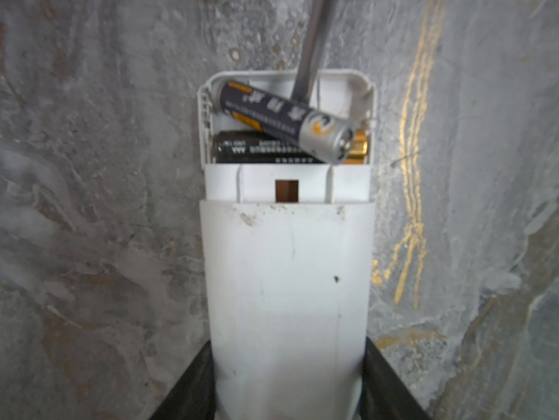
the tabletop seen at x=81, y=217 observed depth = 8.8 cm
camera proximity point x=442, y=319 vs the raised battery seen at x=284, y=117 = the raised battery seen at x=284, y=117
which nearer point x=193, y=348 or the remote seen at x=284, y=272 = the remote seen at x=284, y=272
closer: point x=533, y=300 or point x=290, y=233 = point x=290, y=233
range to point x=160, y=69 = 7.9 cm
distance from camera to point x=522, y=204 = 8.6 cm
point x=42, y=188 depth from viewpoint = 8.6 cm
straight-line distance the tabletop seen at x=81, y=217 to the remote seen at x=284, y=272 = 7.6 cm
